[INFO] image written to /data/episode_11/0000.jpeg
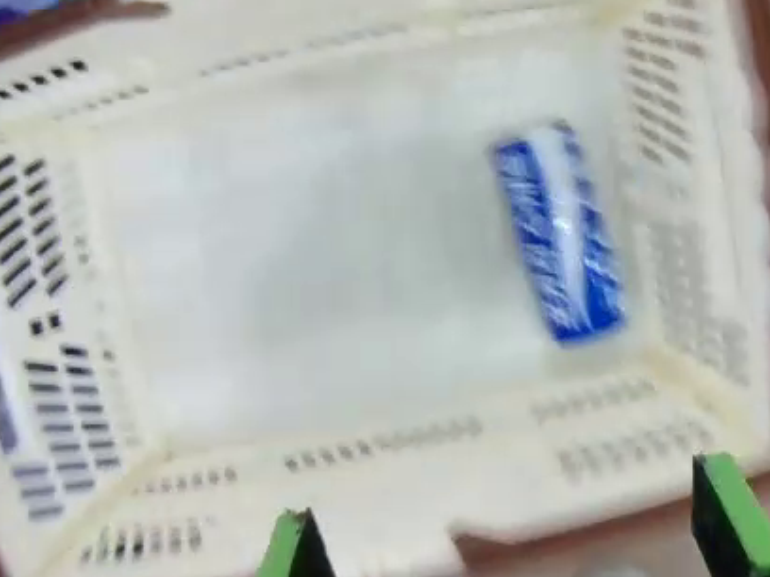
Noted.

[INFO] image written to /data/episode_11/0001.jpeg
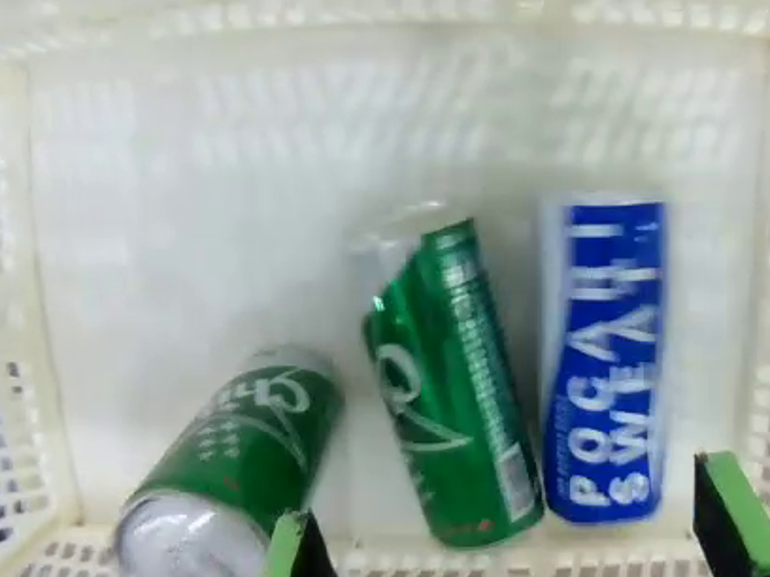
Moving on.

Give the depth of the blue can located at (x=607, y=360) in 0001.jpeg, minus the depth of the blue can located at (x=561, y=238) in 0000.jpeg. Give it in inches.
-7.9 in.
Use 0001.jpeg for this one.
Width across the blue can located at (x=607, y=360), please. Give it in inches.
1.6 in.
